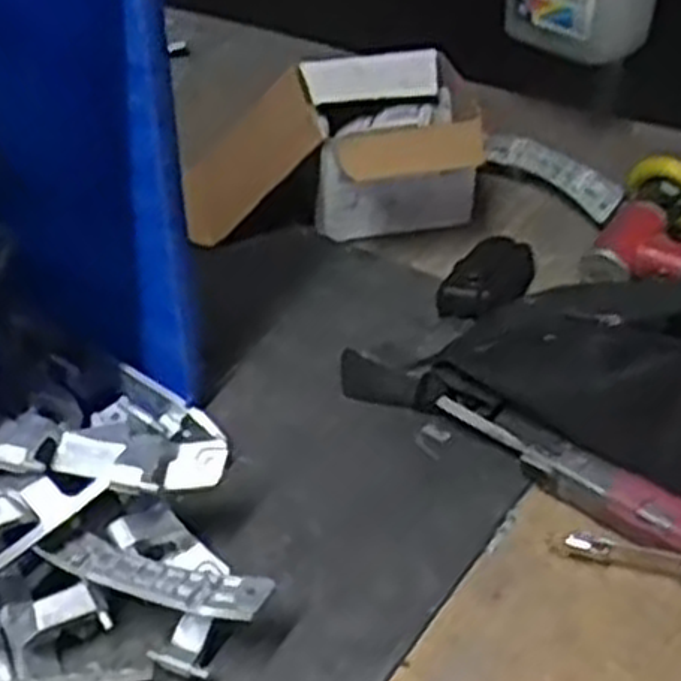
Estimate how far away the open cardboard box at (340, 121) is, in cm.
91.6
